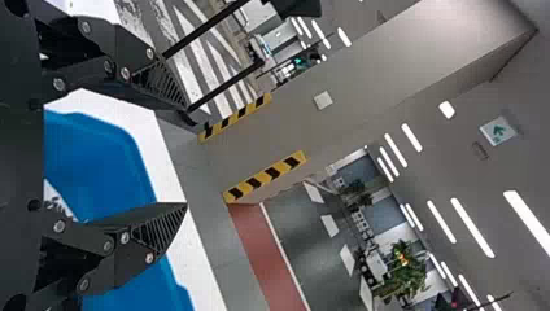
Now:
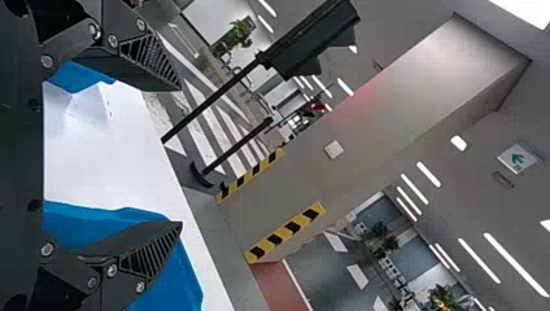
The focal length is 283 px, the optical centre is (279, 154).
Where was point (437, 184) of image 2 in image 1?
[418, 149]
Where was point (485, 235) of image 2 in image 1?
[452, 200]
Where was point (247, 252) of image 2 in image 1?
[225, 191]
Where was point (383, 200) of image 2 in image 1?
[364, 159]
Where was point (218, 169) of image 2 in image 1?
[203, 107]
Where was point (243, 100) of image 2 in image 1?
[236, 39]
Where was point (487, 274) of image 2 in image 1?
[446, 234]
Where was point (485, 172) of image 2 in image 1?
[466, 142]
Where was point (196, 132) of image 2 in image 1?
[183, 67]
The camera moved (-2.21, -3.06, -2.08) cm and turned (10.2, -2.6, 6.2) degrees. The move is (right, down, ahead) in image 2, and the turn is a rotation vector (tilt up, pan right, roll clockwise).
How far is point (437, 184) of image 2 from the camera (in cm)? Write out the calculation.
Same point in image 1: (418, 149)
Lens distortion: small
Corrected for the turn = (418, 149) rotated by (-10.2, 2.6, -6.2) degrees = (437, 184)
Shift in x = 437 - 437 = 0 px, too small to triangulate
Depth ≈ 607.1 cm
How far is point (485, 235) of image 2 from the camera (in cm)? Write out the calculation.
Same point in image 1: (452, 200)
Lens distortion: small
Corrected for the turn = (452, 200) rotated by (-10.2, 2.6, -6.2) degrees = (485, 234)
Shift in y = 234 - 235 = -1 px, too small to triangulate
Depth ≈ 553.1 cm
